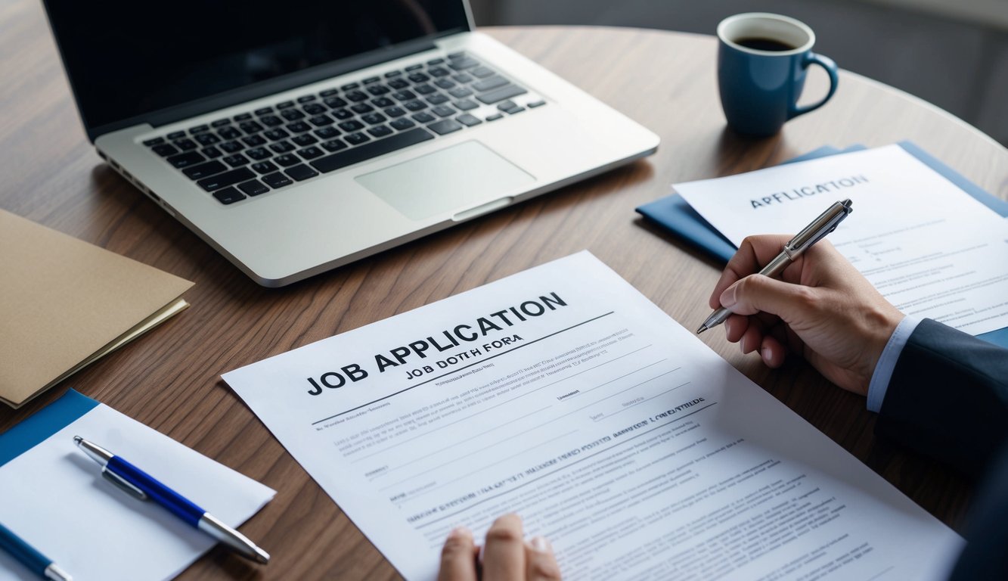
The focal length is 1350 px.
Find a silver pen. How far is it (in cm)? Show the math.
Pixel: (792, 251)
Endpoints: (699, 334), (850, 201)
Span in pixels = √((850 - 699)² + (334 - 201)²) = 201 px
Physical span ≈ 12.4 cm
Depth = focal length × physical span / span in pixels = 1350 × 12.4 / 201 = 83.3 cm
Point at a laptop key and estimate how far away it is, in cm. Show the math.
Pixel: (370, 150)
Endpoints: (312, 166), (429, 132)
Span in pixels = √((429 - 312)² + (166 - 132)²) = 122 px
Physical span ≈ 8.7 cm
Depth = focal length × physical span / span in pixels = 1350 × 8.7 / 122 = 96.3 cm
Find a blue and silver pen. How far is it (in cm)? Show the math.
Pixel: (166, 498)
Endpoints: (73, 440), (267, 561)
Span in pixels = √((267 - 73)² + (561 - 440)²) = 229 px
Physical span ≈ 12.2 cm
Depth = focal length × physical span / span in pixels = 1350 × 12.2 / 229 = 71.9 cm
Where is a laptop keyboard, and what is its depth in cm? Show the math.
Pixel: (339, 125)
Endpoints: (176, 168), (524, 89)
Span in pixels = √((524 - 176)² + (168 - 89)²) = 357 px
Physical span ≈ 26.2 cm
Depth = focal length × physical span / span in pixels = 1350 × 26.2 / 357 = 99.1 cm
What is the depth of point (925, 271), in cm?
88.2
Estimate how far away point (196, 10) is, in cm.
97.0
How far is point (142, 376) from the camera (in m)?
0.803
